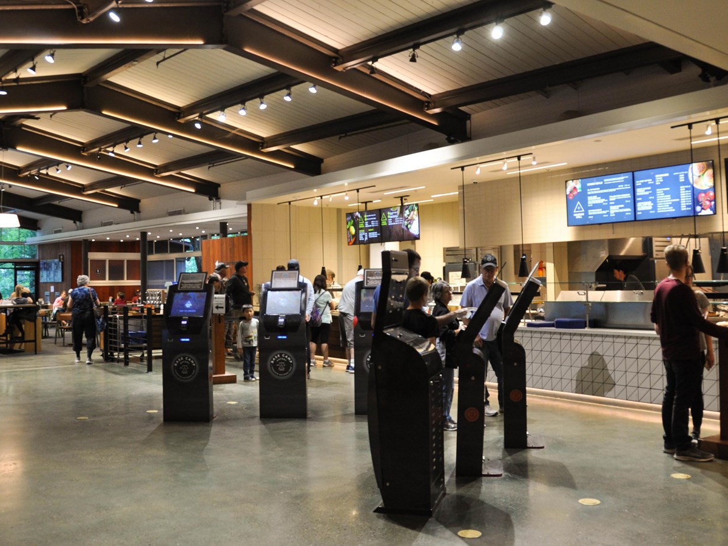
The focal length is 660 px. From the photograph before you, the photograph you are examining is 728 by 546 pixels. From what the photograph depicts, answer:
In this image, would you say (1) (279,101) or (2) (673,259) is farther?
(1) (279,101)

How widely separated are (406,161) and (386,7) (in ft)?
10.8

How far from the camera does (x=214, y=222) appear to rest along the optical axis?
17.0 metres

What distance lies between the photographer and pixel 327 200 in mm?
13636

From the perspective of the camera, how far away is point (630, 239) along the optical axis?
9.20 m

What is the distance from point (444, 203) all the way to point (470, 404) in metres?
9.92

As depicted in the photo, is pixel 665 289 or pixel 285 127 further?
pixel 285 127

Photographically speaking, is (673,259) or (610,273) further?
(610,273)

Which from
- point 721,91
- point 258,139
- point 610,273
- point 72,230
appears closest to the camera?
point 721,91

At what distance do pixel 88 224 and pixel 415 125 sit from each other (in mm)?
14900

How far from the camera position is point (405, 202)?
13.6 m

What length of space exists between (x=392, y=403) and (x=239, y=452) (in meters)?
1.96

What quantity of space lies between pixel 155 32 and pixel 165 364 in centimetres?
374

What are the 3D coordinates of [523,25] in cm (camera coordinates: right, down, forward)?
(176, -274, 735)

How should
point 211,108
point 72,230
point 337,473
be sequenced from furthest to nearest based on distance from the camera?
point 72,230, point 211,108, point 337,473

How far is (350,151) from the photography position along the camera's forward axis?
12829 mm

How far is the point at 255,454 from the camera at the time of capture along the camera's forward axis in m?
5.04

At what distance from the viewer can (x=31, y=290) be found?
25.1m

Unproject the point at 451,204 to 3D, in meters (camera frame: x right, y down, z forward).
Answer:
(1.81, -1.44, 13.83)

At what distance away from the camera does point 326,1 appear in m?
7.25

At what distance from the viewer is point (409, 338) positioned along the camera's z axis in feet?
12.1

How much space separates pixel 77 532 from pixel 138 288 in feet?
75.6

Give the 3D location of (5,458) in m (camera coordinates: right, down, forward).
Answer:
(-2.73, 1.42, 4.90)
